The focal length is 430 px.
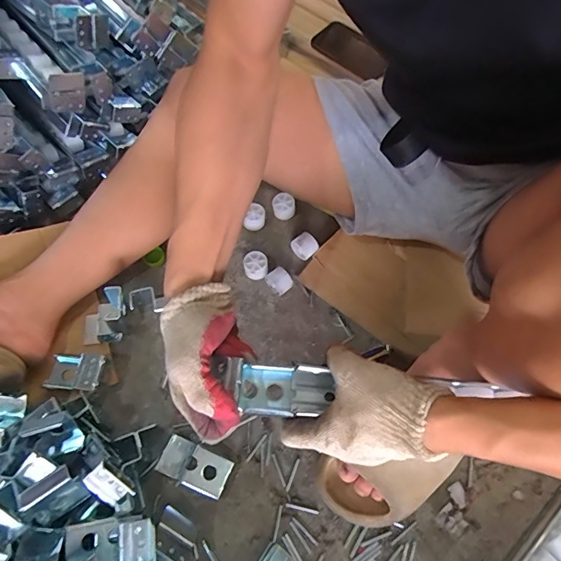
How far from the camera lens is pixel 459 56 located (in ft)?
0.81

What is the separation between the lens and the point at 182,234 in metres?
0.38

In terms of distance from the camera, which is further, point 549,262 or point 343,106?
point 343,106

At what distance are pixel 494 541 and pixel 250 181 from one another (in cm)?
47.1

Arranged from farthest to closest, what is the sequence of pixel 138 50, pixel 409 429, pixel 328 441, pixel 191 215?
pixel 138 50 > pixel 191 215 > pixel 328 441 > pixel 409 429

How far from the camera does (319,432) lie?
0.36 meters

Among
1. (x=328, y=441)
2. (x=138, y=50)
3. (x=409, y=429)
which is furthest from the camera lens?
(x=138, y=50)

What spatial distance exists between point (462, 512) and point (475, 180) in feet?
1.20

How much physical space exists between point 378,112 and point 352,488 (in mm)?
442

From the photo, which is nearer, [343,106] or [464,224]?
[464,224]

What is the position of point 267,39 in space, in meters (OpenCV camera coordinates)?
(-0.011, -0.203, 0.362)

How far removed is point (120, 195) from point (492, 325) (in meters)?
0.46

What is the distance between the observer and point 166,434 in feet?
1.76

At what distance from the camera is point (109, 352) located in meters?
0.59

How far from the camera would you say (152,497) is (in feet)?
1.64

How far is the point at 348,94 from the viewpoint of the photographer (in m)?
0.54

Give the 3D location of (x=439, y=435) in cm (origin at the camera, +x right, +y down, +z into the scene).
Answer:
(10.8, 10.6, 29.3)

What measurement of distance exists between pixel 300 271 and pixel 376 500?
310 millimetres

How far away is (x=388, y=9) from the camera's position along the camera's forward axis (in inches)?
10.37

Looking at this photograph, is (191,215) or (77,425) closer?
(191,215)

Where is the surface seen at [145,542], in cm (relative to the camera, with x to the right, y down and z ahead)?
(-13.2, 25.7, 42.2)

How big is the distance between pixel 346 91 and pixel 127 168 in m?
0.30

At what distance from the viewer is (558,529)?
0.44 m
